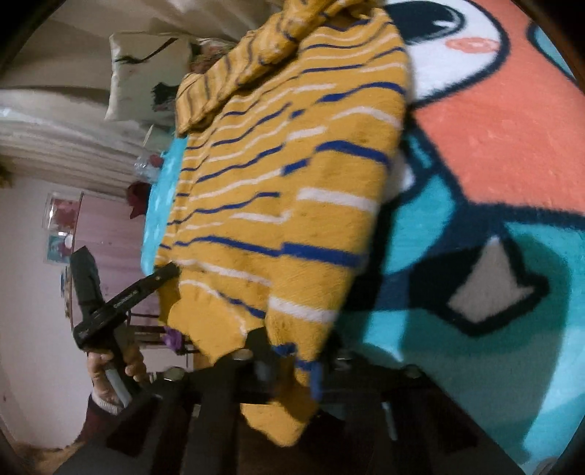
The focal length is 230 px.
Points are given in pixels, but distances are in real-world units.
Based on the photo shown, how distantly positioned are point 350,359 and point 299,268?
40 millimetres

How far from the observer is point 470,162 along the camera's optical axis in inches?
2.64

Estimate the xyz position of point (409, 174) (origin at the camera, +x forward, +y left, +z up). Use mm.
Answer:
(89, -55, 36)

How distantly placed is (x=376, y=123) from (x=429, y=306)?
78mm

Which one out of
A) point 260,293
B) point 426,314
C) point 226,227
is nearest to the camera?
point 426,314

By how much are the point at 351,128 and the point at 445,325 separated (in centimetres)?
8.9

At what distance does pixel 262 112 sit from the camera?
170 millimetres

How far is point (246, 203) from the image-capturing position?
5.69 inches

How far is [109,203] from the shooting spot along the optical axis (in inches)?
51.47

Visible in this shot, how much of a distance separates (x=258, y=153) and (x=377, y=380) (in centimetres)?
15.5

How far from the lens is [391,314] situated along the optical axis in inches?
3.51

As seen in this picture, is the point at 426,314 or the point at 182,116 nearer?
the point at 426,314

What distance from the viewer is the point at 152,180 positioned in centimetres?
51.7

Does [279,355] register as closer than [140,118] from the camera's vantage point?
Yes

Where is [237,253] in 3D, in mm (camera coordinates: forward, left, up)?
(140, 33, -1)

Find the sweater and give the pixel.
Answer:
[292,164]

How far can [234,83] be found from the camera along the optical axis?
0.197 meters

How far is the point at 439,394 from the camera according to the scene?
5.1cm
